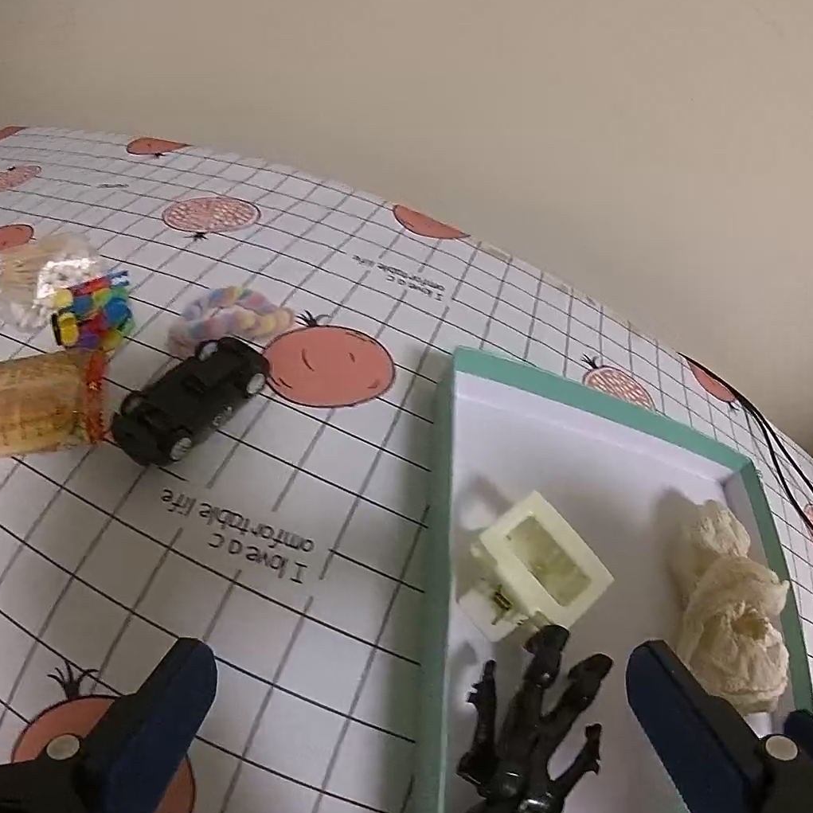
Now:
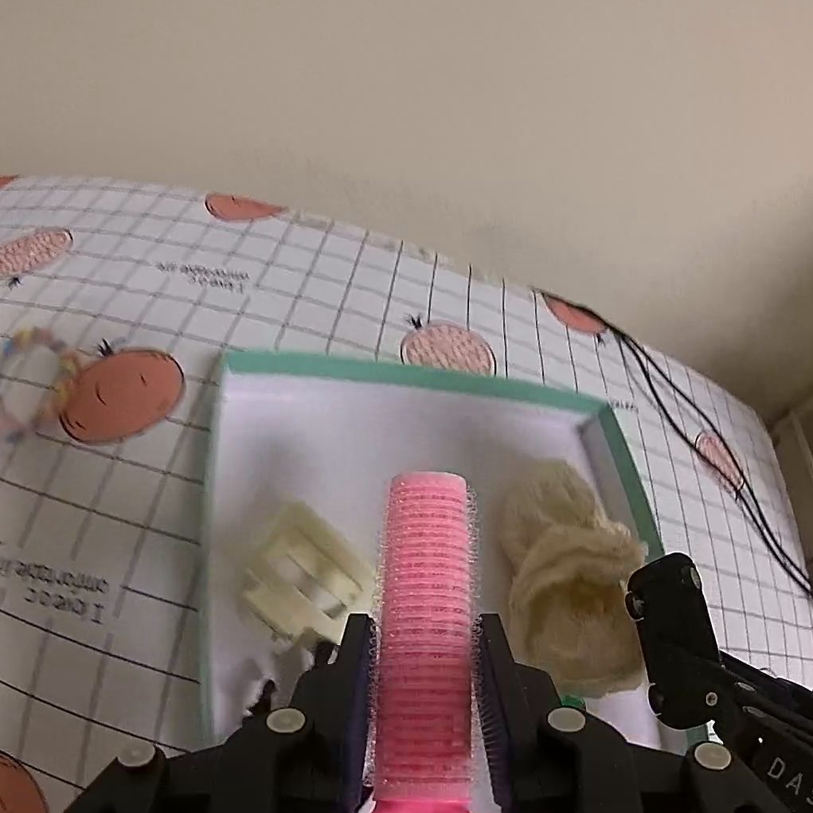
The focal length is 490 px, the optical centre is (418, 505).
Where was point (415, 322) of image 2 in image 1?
[591, 362]
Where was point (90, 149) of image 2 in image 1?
[272, 135]
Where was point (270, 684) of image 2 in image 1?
[491, 666]
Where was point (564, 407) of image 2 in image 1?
[716, 458]
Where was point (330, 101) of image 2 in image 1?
[518, 143]
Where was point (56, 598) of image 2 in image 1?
[249, 549]
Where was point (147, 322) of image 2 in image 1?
[351, 306]
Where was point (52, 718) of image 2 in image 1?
[223, 677]
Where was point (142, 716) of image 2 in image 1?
[338, 686]
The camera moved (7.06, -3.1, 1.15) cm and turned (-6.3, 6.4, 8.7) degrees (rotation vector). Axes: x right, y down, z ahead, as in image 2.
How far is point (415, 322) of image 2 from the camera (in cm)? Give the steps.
Same point in image 1: (591, 362)
Lens distortion: too large to triangulate
Depth ≈ 31.4 cm
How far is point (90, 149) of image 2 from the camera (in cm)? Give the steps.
Same point in image 1: (272, 135)
Lens distortion: too large to triangulate
Depth ≈ 27.5 cm
